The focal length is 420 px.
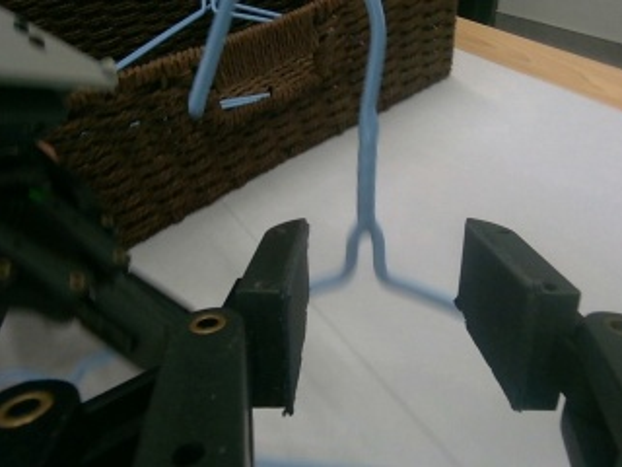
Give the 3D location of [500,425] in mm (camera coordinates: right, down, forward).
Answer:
(91, 92, 194)

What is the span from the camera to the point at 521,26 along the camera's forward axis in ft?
5.201

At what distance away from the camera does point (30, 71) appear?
156 millimetres

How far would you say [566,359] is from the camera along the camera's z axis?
0.225 feet

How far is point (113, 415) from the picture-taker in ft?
0.212

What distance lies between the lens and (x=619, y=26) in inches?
53.12

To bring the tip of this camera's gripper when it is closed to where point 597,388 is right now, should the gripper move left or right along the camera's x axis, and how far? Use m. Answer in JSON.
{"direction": "right", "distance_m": 0.023}

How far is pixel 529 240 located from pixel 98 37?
17.87 inches

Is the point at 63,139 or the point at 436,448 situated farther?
the point at 63,139

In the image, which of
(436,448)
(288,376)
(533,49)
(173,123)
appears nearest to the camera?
(288,376)

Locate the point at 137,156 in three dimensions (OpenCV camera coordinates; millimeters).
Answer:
(-111, -49, 282)

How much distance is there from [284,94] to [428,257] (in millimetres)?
158

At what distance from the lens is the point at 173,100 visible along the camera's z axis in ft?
0.884

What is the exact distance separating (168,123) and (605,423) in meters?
0.274

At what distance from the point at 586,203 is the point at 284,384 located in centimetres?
27.5

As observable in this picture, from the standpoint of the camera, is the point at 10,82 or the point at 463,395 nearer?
the point at 10,82

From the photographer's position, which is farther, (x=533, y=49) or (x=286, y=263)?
(x=533, y=49)

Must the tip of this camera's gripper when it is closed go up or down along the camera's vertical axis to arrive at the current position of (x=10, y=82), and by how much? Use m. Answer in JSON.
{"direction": "up", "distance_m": 0.058}

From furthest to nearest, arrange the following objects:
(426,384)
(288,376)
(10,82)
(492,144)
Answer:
1. (492,144)
2. (426,384)
3. (10,82)
4. (288,376)

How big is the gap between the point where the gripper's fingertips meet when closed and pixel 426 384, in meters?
0.132

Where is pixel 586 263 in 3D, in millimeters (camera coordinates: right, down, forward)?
(166, 18, 240)

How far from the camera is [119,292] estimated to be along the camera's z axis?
0.599 ft

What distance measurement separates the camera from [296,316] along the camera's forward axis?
8.2 centimetres

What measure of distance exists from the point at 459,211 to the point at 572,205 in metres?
0.075

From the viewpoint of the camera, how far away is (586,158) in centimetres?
29.6

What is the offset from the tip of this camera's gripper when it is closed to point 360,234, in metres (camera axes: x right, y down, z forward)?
(0.016, -0.006, 0.175)

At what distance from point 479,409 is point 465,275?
13.7 centimetres
